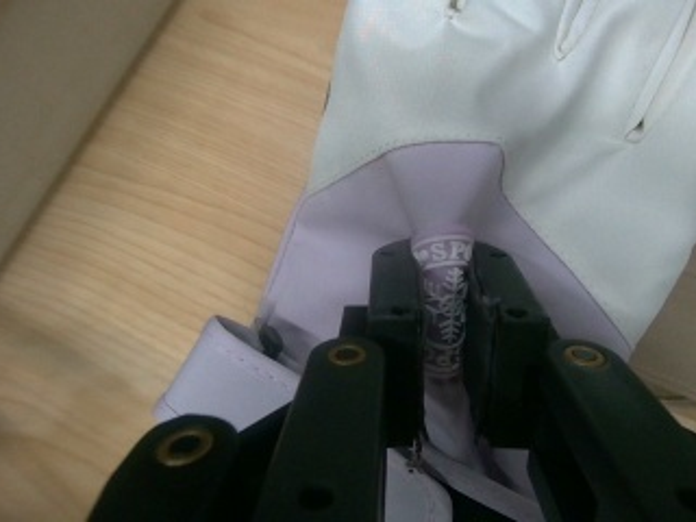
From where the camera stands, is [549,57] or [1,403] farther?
[1,403]

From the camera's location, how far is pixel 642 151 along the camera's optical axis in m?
0.107

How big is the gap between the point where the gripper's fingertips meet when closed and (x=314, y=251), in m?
0.030

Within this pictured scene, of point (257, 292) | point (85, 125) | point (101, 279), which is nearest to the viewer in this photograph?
point (257, 292)

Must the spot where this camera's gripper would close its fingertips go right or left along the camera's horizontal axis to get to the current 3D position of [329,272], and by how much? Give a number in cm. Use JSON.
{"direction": "left", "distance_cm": 2.3}

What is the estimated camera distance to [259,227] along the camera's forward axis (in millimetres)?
218

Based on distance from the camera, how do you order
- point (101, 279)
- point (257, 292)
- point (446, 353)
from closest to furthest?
point (446, 353) < point (257, 292) < point (101, 279)

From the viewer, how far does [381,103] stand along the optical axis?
4.05 inches

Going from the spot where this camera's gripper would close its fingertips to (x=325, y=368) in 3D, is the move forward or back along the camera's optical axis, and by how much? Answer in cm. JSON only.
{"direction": "back", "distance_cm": 4.2}

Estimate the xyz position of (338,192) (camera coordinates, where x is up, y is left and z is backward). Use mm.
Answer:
(16, 2, -112)

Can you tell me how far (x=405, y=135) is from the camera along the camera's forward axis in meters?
0.103

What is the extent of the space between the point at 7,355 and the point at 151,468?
21.9 centimetres

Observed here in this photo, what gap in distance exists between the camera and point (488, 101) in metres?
0.102

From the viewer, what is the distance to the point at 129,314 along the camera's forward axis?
22.0 cm

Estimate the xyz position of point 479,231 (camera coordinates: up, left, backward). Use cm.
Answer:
(0.7, -3.0, -10.7)

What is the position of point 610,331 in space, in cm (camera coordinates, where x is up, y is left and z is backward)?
(-1.8, -6.5, -11.2)

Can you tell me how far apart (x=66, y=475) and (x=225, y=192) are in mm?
136

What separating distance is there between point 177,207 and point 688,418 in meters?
0.229

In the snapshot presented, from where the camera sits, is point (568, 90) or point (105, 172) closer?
point (568, 90)

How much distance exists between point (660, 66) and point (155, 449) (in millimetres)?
128

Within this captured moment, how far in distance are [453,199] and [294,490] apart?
0.069 metres

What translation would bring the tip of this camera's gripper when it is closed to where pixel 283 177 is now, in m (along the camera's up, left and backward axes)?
(0.047, 0.048, -0.112)

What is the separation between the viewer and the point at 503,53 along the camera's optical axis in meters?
0.101

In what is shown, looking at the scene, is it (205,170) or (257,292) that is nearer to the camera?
(257,292)

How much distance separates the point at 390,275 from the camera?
91 millimetres

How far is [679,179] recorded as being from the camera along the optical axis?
106 millimetres

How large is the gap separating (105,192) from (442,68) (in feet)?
0.660
